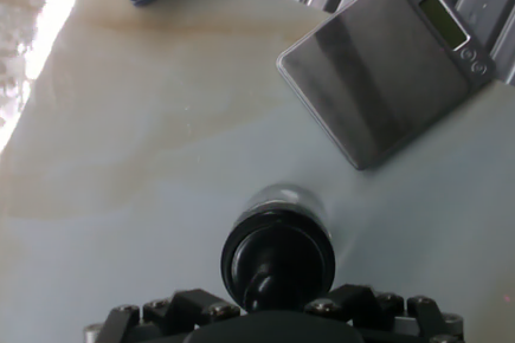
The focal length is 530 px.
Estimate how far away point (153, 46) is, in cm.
40.9
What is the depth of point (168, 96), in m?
0.410
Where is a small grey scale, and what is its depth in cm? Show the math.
Location: (390, 65)
Edge pixels: (317, 118), (456, 14)
Size in the image = sqrt((456 - 317)^2 + (118 - 14)^2) = 174 px
Real size: about 12.5 cm
Depth = focal length * real size / size in the image = 530 * 12.5 / 174 = 38.1 cm
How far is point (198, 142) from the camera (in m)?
0.411
